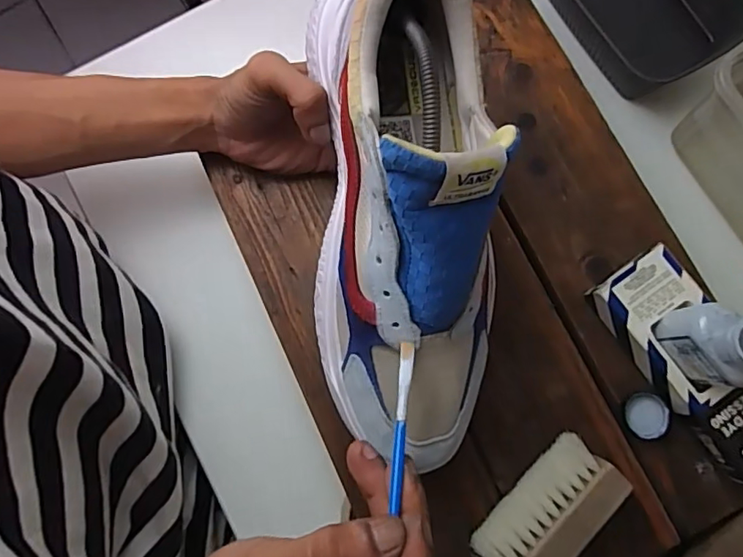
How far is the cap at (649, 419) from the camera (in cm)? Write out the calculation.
Edges: (646, 392), (646, 441)
Real span ≈ 3.2 cm
Apparent span = 441 − 392 = 49 px
Focal length ≈ 540 px
Depth = focal length × real span / apparent span = 540 × 3.2 / 49 = 35.3 cm
